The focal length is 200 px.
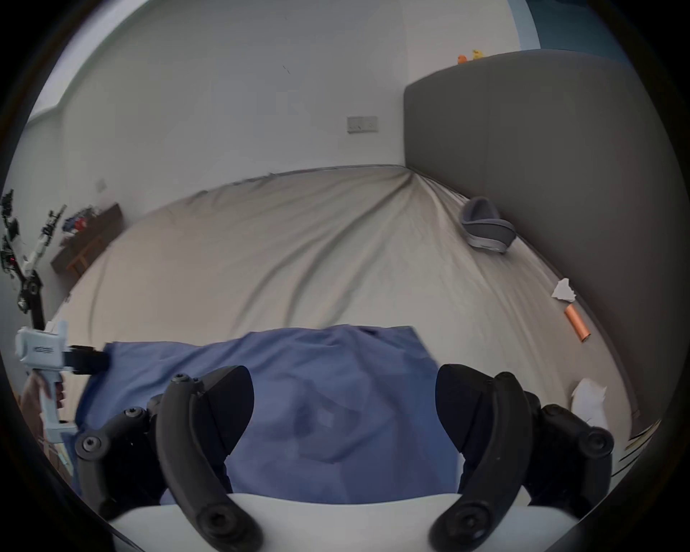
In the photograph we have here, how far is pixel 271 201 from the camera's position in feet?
2.207

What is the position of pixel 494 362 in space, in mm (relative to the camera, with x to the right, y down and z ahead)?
(180, 103, 190)

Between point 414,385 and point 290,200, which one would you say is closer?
point 414,385

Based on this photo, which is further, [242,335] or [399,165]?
[399,165]

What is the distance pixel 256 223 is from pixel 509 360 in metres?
0.628

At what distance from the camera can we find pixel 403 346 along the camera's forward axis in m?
0.212

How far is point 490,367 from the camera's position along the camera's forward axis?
186 mm

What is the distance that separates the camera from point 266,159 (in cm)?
101.3

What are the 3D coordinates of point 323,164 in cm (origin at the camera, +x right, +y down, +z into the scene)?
(-12.4, -65.7, 107.7)

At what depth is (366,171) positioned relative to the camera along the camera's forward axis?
36.61 inches

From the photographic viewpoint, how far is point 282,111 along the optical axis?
85.0 centimetres

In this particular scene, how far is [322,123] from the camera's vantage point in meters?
0.920

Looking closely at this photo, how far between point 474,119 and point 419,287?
0.563m

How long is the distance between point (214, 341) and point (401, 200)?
0.585m

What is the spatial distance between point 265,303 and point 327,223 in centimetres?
26.6

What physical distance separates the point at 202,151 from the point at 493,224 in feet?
4.780

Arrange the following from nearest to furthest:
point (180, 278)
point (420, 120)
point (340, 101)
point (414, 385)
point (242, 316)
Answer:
1. point (414, 385)
2. point (242, 316)
3. point (180, 278)
4. point (420, 120)
5. point (340, 101)

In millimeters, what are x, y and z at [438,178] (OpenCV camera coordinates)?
(388, -407, 724)

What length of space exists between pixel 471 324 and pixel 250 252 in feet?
1.413

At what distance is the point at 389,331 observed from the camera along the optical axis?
233 millimetres

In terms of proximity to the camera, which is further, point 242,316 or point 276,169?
point 276,169

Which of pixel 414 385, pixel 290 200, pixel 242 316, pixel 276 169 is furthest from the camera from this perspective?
pixel 276 169

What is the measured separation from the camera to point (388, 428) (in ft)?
0.476
